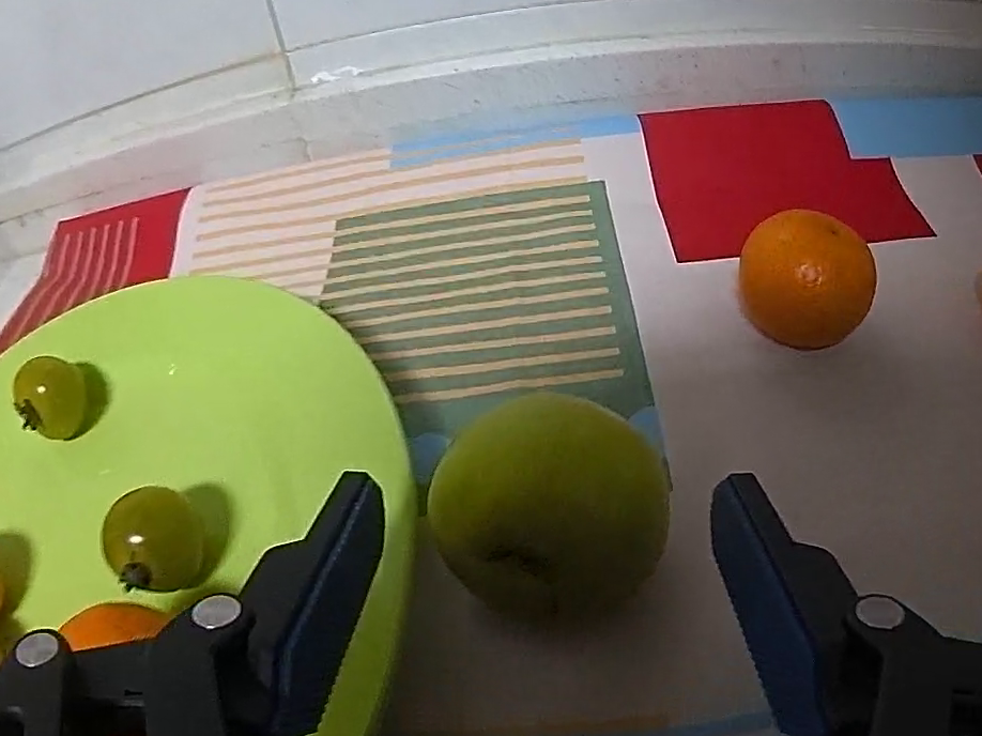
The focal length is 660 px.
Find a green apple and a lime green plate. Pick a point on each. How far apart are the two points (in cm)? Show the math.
Green apple: at (551, 494), depth ~ 11.5 cm
Lime green plate: at (242, 398), depth ~ 18.1 cm
Gap in the image plane ~ 9.2 cm
Depth gap = 18.1 - 11.5 = 6.6 cm
Distance = sqrt(gap in the image plane**2 + depth gap**2) = sqrt(9.2**2 + 6.6**2) = 11.3 cm
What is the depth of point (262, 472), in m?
0.164
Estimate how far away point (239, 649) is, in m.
0.069
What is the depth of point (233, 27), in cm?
24.6
